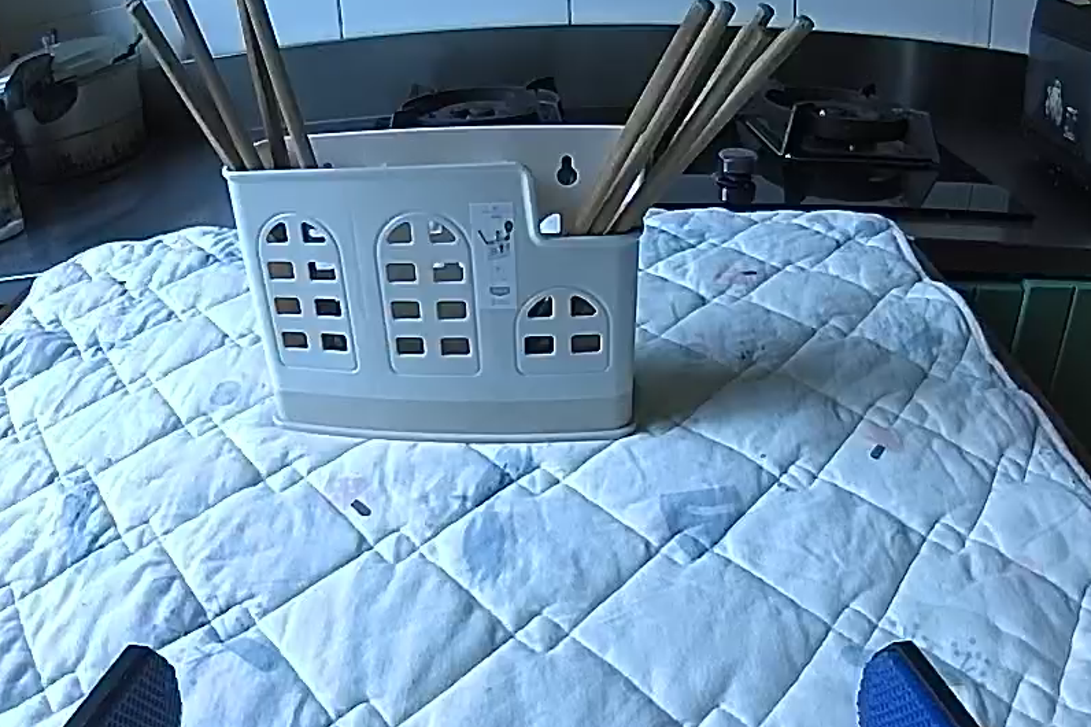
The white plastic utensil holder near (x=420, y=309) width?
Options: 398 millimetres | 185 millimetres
185 millimetres
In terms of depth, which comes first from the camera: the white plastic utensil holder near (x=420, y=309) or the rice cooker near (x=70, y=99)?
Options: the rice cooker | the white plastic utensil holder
the white plastic utensil holder
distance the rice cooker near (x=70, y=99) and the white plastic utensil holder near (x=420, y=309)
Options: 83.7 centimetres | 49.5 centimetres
83.7 centimetres
